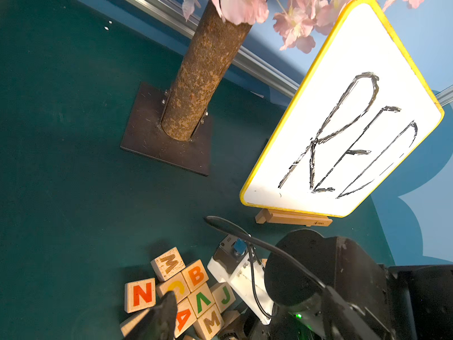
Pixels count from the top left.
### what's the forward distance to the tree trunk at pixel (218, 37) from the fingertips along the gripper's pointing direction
Roughly 19.3 centimetres.

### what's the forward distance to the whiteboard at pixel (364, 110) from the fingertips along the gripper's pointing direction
Roughly 23.6 centimetres.

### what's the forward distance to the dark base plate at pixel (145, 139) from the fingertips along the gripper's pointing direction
Roughly 24.3 centimetres.

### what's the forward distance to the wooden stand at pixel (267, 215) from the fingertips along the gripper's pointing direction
Roughly 22.3 centimetres.

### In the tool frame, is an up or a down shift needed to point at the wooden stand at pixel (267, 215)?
Go down.

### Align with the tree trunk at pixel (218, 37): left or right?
For the tree trunk at pixel (218, 37), it's left.

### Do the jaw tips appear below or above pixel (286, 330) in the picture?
In the picture, the jaw tips are above pixel (286, 330).

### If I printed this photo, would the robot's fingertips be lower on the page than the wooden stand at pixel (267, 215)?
Yes.

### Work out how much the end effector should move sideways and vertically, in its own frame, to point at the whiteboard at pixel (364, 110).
The gripper should go 17.2 centimetres to the right and 5.3 centimetres up.

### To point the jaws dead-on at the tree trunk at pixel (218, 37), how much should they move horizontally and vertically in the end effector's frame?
The sideways and vertical offset from the gripper's axis to the tree trunk at pixel (218, 37) is 3.2 centimetres to the left and 12.9 centimetres up.

